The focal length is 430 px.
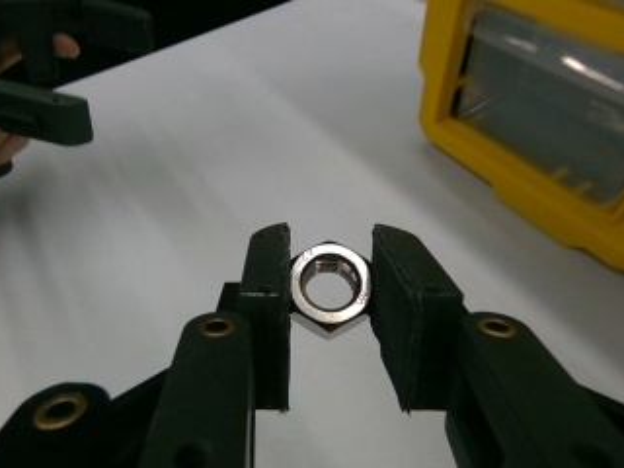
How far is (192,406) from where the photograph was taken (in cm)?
5.2

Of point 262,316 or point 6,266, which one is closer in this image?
point 262,316

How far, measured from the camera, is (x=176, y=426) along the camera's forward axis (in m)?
0.05

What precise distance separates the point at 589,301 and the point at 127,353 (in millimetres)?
250

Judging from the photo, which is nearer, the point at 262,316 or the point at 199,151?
the point at 262,316

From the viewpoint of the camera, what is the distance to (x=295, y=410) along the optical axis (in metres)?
0.20

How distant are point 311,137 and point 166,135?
0.394 feet

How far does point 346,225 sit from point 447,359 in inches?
7.97

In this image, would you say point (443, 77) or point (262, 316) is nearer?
point (262, 316)

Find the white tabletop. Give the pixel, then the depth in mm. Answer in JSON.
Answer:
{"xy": [174, 176], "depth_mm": 313}

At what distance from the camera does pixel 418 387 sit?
0.252ft

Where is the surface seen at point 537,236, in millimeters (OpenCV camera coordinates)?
(135, 2, 259)

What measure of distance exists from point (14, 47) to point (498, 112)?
0.936 feet

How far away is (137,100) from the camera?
1.247 feet

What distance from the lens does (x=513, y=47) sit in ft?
0.73

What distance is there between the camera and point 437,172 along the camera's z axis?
0.30 meters

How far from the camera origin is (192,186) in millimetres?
305

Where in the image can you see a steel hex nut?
(330, 283)

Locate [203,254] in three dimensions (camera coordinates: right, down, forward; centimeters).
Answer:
(-6.9, 1.3, 26.6)
